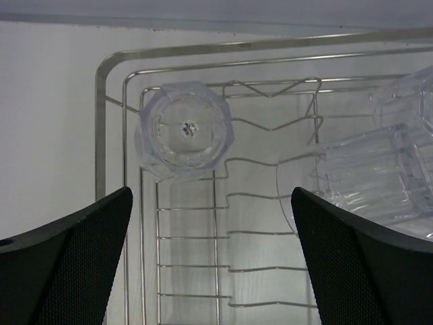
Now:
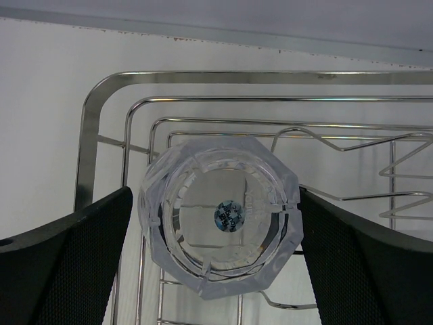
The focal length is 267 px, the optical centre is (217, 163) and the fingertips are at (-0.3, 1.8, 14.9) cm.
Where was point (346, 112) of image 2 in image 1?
[273, 71]
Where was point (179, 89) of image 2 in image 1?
[158, 63]
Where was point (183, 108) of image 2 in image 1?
[161, 78]
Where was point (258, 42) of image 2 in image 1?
[218, 29]
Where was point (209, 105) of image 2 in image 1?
[179, 74]
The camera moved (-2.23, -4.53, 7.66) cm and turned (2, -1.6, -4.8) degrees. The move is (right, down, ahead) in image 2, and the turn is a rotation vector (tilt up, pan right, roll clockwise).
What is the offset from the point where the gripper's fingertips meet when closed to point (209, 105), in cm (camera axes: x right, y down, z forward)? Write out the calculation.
In image 1: (179, 74)
Lens distortion: small, but the shift is too small to rely on once the turn is undone
Estimated depth ~ 23.8 cm
Right of the camera = (x - centre x) * depth / focal length = (209 - 217) * 23.8 / 267 = -0.7 cm
Down from the camera = (y - centre y) * depth / focal length = (105 - 163) * 23.8 / 267 = -5.2 cm
From the fingertips = (right, down, depth) - fingertips = (-0.7, -5.2, 23.8) - (-0.3, 1.8, 14.9) = (-0.4, -7.0, 8.9) cm
Is that point where the fingertips would close? no
